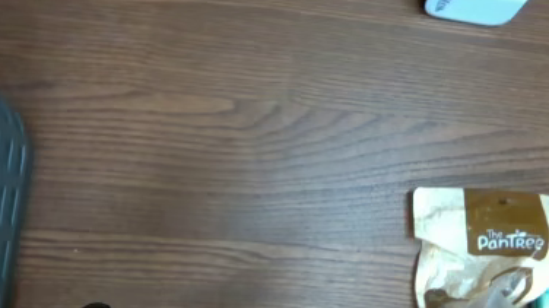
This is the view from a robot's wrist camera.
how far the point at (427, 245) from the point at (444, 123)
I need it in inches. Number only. 4.7
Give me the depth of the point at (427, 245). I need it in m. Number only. 0.403
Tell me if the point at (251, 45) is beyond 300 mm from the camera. Yes
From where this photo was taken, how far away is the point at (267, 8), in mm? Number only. 450
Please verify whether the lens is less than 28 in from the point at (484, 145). Yes
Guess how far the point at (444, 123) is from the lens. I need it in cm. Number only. 43.4
